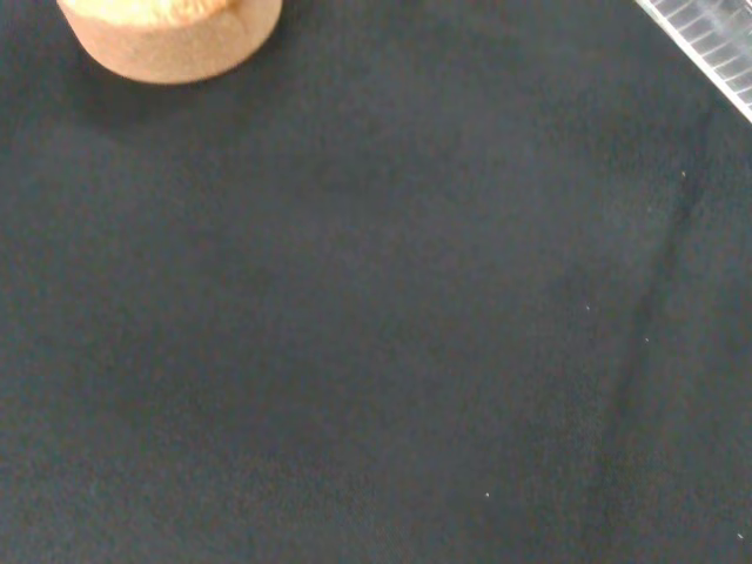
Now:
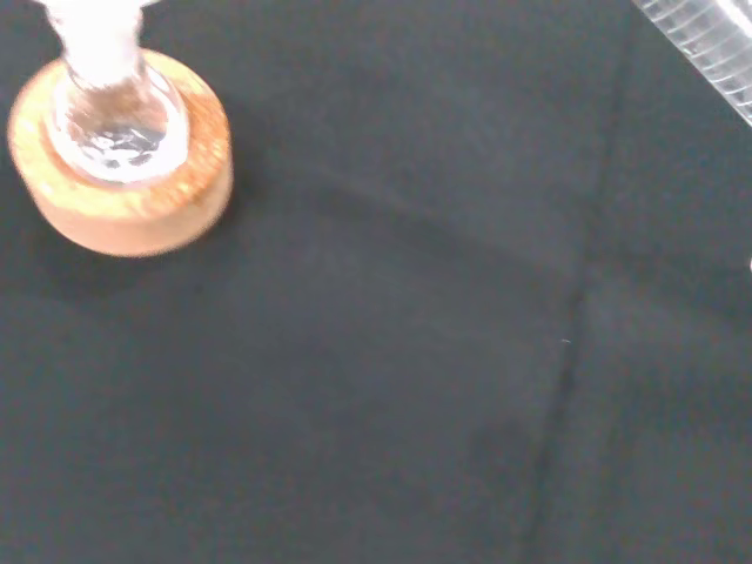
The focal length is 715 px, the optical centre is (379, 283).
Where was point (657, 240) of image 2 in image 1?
out of view
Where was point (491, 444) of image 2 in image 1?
[579, 292]
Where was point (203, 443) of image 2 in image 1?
[241, 280]
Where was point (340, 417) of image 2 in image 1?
[396, 258]
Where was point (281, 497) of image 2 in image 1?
[325, 340]
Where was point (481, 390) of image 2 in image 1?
[568, 231]
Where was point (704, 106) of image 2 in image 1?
out of view
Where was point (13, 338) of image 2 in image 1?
[42, 167]
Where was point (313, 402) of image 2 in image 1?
[365, 240]
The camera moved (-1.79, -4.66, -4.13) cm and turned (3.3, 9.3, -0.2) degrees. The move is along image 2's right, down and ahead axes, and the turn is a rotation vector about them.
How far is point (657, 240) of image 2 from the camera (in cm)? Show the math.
Same point in image 1: out of view, so can't triangulate
Estimated depth ~ 33.6 cm
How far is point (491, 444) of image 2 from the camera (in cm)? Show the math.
Same point in image 1: (579, 292)
Lens distortion: small
With the camera's turn undone = (579, 292) rotated by (-3.3, -9.3, 0.2) degrees = (458, 333)
Parallax in y = 333 - 444 = -111 px
Pixels from centre = 333 - 283 = 50 px
Depth = (focal length * move down - pixels from centre * move ahead) / parallax = (715 * (-4.66) - 50 * (-4.13)) / (-111) = (-3331.9 - (-206.5)) / (-111) = -3125.4 / (-111) = 28.2 cm
